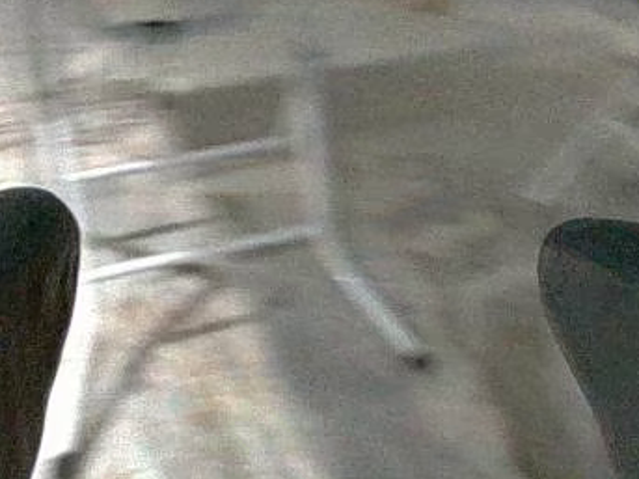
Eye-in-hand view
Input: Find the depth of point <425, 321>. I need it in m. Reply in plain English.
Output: Point <425, 321> sits 1.084 metres from the camera.
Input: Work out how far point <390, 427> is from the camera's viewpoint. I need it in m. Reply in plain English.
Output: Seen from the camera, point <390, 427> lies at a depth of 0.957 metres.
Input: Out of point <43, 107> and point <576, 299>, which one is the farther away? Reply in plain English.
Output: Measured from the camera, the farther of point <43, 107> and point <576, 299> is point <43, 107>.
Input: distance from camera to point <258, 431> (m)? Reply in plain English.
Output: Point <258, 431> has a depth from the camera of 0.938 metres.
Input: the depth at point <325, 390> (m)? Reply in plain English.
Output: Point <325, 390> lies at roughly 0.987 metres from the camera.
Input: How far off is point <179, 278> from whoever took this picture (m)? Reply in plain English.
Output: In this image, the depth of point <179, 278> is roughly 1.108 metres.
